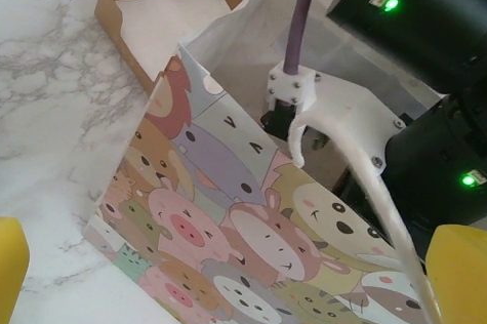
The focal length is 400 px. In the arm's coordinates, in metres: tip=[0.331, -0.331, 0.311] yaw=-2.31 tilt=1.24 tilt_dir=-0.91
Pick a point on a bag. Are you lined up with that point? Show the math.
Bag: at (237, 262)
Going straight down, the gripper lands: below the picture
Gap right in the picture ≈ 0.072 m
Gap up in the picture ≈ 0.050 m
Picture right, in the arm's axes = (cos(yaw), sin(yaw)) = (cos(-2.31), sin(-2.31)) = (-0.674, -0.739)
Picture up, in the arm's axes = (-sin(yaw), cos(yaw)) = (0.739, -0.674)
Move = gap right · picture right + gap up · picture up = 0.072 · (-0.674, -0.739) + 0.050 · (0.739, -0.674) = (-0.012, -0.087) m
Goal = tip + move = (0.331, -0.331) + (-0.012, -0.087) = (0.319, -0.418) m
Length of the move = √((-0.012)² + (-0.087)²) = 0.088 m
Lined up (within 0.02 m)? 0.088 ≥ 0.02, so no
